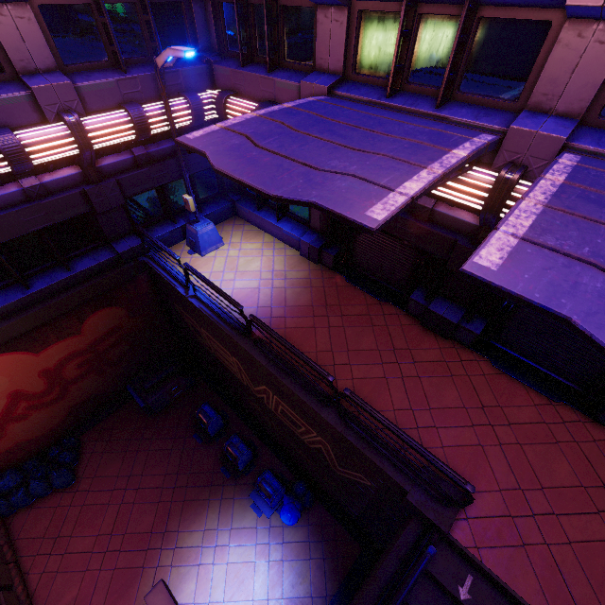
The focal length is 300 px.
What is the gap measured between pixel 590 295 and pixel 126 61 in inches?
456

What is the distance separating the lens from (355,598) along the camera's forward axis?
6.18 meters

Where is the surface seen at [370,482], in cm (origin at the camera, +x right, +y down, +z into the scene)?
(161, 429, 721)

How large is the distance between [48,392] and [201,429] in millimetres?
5593

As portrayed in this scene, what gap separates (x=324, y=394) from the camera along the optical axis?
6918 millimetres

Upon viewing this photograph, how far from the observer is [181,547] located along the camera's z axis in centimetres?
995

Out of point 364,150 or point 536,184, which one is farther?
point 364,150

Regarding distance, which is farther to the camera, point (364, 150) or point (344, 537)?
point (344, 537)

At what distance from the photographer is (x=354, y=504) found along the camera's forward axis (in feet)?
30.0

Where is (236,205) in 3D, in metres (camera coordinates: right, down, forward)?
(-2.82, -4.16, 13.00)

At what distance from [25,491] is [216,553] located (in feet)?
23.1

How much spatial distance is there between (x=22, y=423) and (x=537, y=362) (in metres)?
16.6

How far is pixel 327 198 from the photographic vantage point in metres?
3.79

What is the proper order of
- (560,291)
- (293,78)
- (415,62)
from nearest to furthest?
(560,291) → (415,62) → (293,78)

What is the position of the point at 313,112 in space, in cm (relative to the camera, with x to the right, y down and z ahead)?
(22, -384, 609)

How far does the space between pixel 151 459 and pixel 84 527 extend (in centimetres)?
264

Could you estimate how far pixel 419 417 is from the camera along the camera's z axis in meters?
7.27

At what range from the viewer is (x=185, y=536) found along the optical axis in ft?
33.3

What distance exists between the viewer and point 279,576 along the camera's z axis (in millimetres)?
9484

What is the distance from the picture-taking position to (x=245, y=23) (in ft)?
27.9

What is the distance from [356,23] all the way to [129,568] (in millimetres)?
16318

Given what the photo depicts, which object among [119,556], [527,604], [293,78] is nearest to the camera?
[527,604]
